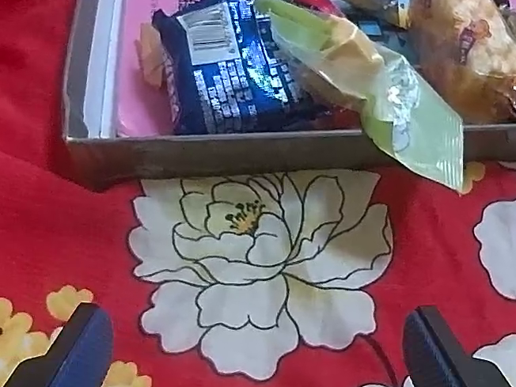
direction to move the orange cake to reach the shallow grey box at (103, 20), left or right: left
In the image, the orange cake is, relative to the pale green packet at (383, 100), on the right.
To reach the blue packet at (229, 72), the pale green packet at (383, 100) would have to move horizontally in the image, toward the left.
